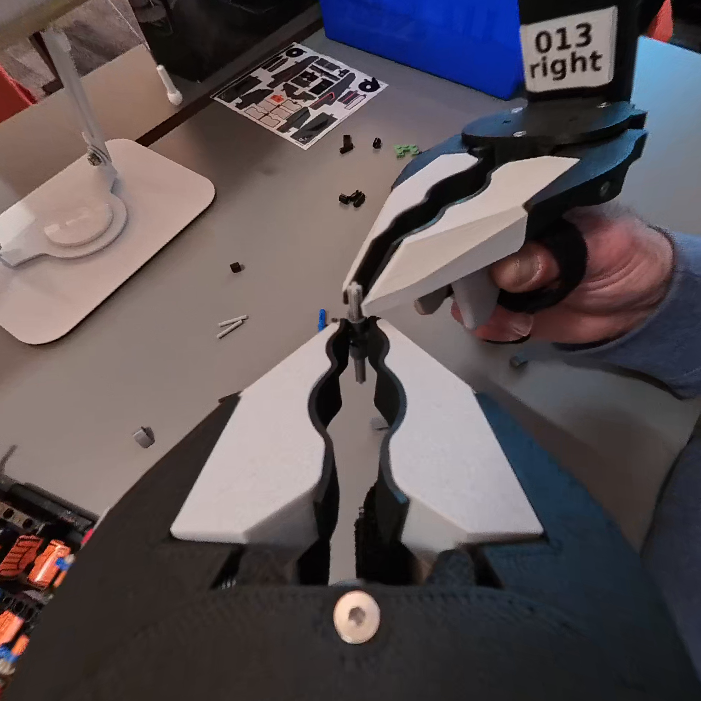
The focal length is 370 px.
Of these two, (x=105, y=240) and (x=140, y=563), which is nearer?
(x=140, y=563)

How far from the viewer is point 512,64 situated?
0.40 metres

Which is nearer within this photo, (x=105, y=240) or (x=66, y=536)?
(x=66, y=536)

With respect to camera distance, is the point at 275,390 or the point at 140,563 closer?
the point at 140,563

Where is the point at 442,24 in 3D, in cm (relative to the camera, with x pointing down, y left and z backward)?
(-35.4, -10.1, -41.2)

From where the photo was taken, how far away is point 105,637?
0.165 feet

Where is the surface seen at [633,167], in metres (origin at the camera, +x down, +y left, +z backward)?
(-0.189, -0.293, -0.382)

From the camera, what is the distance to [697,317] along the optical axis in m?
0.21

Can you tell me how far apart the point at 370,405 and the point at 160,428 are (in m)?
0.16

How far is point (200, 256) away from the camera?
0.35 meters

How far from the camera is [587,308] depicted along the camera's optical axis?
197 millimetres

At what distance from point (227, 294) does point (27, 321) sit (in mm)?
169

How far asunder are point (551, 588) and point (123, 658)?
5.9 centimetres

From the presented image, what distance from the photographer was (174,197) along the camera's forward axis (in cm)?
38.6

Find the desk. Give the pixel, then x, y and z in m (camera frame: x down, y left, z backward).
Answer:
(61, 397), at (0.038, 0.227, -0.297)

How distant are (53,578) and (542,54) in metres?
0.39

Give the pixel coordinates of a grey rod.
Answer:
[358,365]

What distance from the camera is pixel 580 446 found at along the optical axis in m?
0.26

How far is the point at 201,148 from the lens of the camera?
1.390ft
